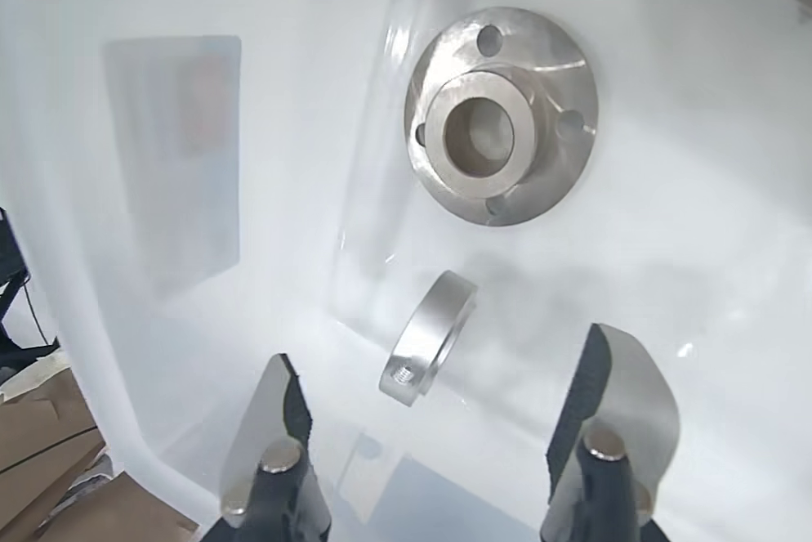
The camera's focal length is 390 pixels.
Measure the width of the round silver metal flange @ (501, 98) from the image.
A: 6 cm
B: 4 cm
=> A
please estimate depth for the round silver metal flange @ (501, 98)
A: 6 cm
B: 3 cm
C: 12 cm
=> C
